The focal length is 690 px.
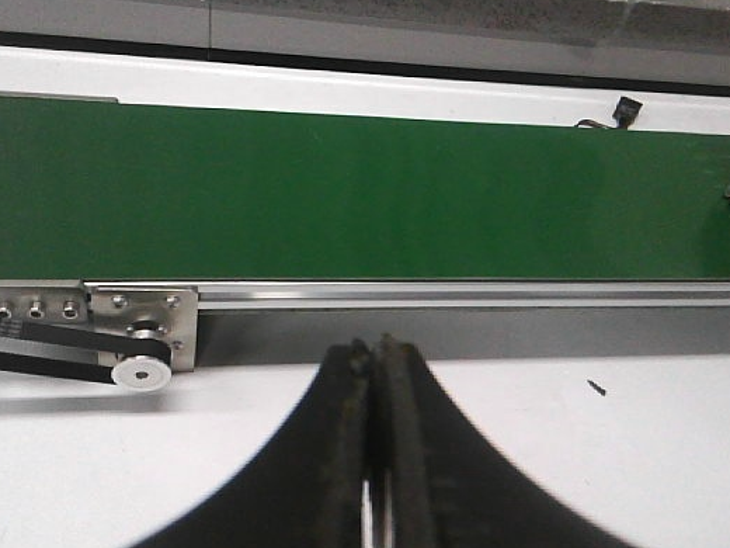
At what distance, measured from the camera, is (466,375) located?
41.6 centimetres

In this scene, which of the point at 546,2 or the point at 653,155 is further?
the point at 546,2

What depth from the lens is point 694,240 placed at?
16.68 inches

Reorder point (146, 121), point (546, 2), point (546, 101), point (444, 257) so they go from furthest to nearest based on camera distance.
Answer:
point (546, 101), point (546, 2), point (146, 121), point (444, 257)

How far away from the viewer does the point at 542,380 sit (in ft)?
1.387

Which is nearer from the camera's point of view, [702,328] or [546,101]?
[702,328]

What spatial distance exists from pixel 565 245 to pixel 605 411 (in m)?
0.102

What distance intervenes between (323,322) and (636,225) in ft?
0.664

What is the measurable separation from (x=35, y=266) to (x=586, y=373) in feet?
1.038

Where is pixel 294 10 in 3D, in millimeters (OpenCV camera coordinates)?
(-61, -225, 578)

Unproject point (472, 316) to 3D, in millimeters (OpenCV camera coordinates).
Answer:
(70, 28, 449)

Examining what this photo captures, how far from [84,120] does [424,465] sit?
393mm

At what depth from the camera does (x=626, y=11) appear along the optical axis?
2.017 feet

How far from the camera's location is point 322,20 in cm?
59.4

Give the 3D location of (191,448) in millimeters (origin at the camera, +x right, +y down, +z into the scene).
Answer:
(-87, 88, 356)

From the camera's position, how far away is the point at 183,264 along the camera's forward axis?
347mm

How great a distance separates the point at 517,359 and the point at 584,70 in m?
0.373

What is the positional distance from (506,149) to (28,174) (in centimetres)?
29.2

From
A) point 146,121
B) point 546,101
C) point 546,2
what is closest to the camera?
point 146,121

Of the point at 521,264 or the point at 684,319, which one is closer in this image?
the point at 521,264

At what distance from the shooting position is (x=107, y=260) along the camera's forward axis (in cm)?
34.0

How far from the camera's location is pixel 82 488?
1.095 feet

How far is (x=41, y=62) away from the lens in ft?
1.846
